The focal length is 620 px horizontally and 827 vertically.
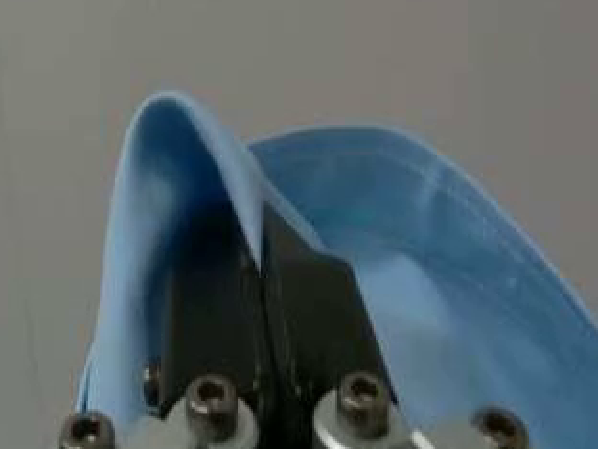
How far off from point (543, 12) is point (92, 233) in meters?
0.418

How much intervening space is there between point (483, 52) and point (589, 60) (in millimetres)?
80

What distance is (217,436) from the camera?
9.2cm

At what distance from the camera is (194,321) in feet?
0.374

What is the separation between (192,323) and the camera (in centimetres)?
11.3

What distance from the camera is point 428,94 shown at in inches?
22.02

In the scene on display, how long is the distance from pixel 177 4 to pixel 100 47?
79mm

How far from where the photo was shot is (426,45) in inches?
21.87

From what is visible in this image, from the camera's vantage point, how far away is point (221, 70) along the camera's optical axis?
1.850 ft

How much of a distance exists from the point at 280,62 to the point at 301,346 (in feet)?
1.543

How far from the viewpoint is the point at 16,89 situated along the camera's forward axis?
569 millimetres

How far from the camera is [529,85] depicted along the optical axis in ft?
1.821

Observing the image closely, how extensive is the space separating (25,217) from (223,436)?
0.550 meters

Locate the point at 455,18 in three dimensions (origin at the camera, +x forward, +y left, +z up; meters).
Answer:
(0.552, -0.126, 0.128)

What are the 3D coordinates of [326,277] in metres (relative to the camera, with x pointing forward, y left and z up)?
(0.124, -0.005, -0.008)

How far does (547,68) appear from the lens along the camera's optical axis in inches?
21.79

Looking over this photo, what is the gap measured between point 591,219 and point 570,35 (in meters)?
0.114

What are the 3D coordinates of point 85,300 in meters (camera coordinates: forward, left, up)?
(0.591, 0.212, -0.056)
